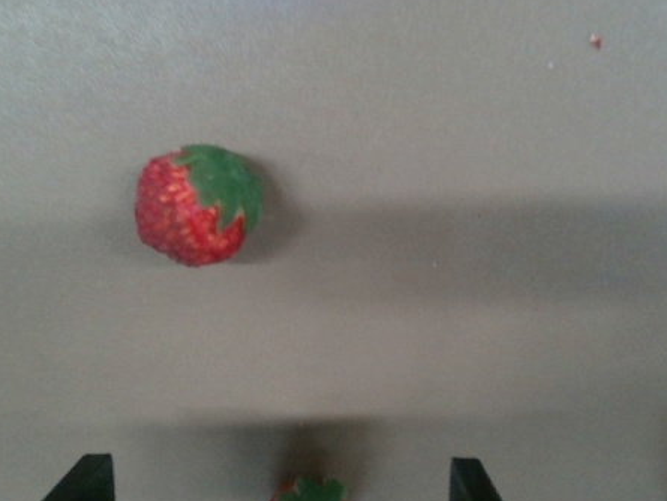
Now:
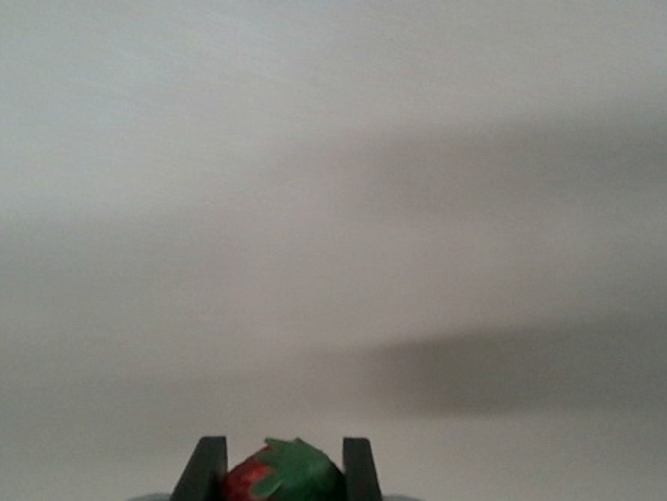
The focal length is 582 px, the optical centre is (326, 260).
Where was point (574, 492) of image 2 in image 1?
[226, 337]
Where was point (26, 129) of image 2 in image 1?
out of view
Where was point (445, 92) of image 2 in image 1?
out of view
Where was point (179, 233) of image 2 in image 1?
out of view
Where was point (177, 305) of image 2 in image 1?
out of view
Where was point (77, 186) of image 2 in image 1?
out of view
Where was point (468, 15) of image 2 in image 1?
out of view
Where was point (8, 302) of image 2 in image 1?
out of view
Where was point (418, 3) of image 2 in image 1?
out of view
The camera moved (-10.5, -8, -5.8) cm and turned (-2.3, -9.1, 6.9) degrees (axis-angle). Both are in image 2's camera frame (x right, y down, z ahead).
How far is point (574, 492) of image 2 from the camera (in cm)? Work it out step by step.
Match in image 1: (226, 337)
Lens distortion: small
Corrected for the turn = (226, 337) rotated by (2.3, 9.1, -6.9) degrees = (328, 318)
Parallax in x = 328 − 574 = -246 px
Pixels from centre = 328 − 326 = 2 px
Depth = (focal length × move right − pixels from centre × move ahead) ÷ parallax = (582 × (-10.5) − 2 × (-5.8)) ÷ (-246) = (-6111 − (-11.6)) ÷ (-246) = -6099.4 ÷ (-246) = 24.8 cm
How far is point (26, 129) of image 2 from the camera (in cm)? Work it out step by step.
Match in image 1: out of view, so can't triangulate
Depth ≈ 23.4 cm
